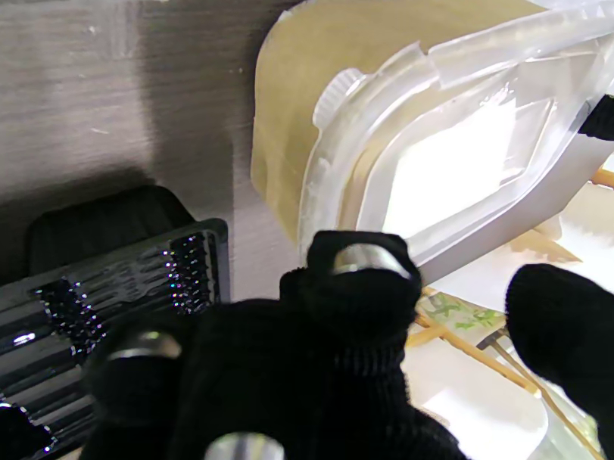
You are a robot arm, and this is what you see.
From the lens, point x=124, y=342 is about 6 cm away.
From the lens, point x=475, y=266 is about 62 cm away.
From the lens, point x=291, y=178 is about 16 cm away.
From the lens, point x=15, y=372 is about 15 cm away.
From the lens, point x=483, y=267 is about 62 cm away.
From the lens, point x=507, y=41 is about 13 cm away.
